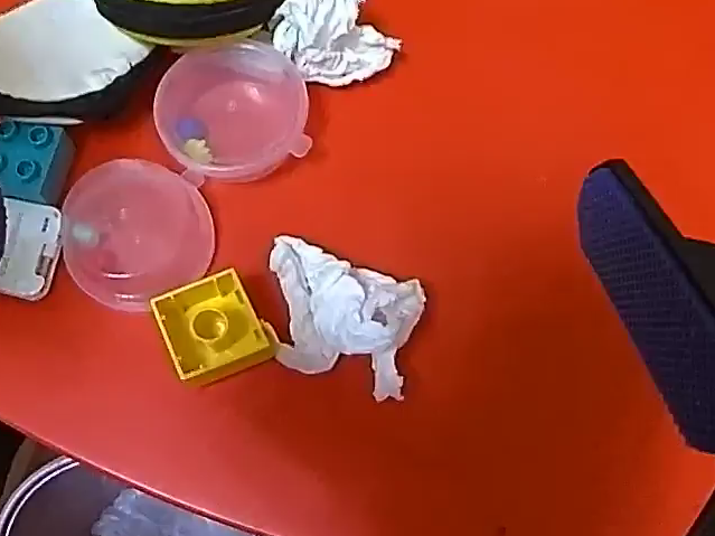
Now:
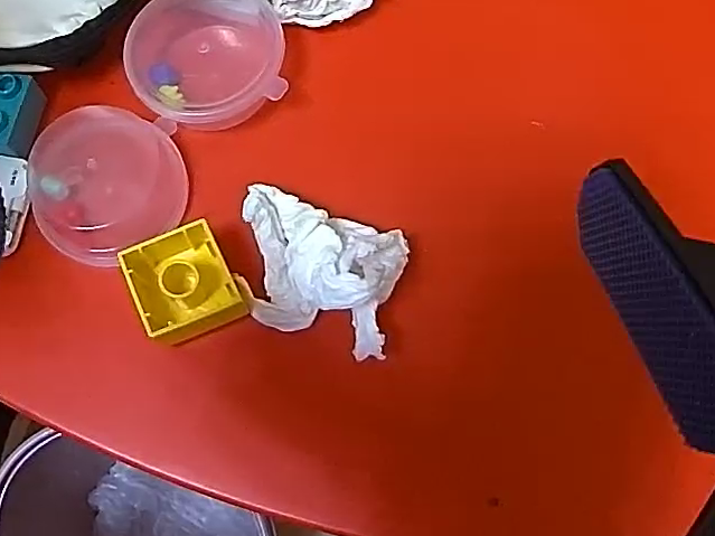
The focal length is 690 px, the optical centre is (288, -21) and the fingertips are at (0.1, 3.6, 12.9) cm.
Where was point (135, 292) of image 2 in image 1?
[167, 337]
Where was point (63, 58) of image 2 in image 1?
[93, 112]
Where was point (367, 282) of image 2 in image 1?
[389, 329]
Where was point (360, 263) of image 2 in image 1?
[382, 312]
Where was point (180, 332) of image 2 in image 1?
[209, 375]
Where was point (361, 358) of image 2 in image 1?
[381, 399]
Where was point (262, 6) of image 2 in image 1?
[285, 65]
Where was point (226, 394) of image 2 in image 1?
[250, 432]
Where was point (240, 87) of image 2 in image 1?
[265, 144]
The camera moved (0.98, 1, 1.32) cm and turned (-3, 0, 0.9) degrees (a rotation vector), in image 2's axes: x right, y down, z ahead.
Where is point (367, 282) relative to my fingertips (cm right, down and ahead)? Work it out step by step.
Match in image 1: (389, 329)
Lens distortion: too large to triangulate
Depth by eye ≈ 18.4 cm
Right of the camera ≈ 2.3 cm
Down from the camera ≈ 8.7 cm
Offset = (right, down, depth) − fingertips = (2.3, 8.7, 18.4) − (0.1, 3.6, 12.9) = (2.2, 5.1, 5.5) cm
Between the fingers? no
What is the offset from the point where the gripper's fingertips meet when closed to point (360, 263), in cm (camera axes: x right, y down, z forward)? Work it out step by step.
Match in image 1: (382, 312)
Lens distortion: too large to triangulate
Depth by eye ≈ 19.1 cm
Right of the camera ≈ 2.2 cm
Down from the camera ≈ 8.4 cm
Offset = (right, down, depth) − fingertips = (2.2, 8.4, 19.1) − (0.1, 3.6, 12.9) = (2.1, 4.8, 6.2) cm
Between the fingers? no
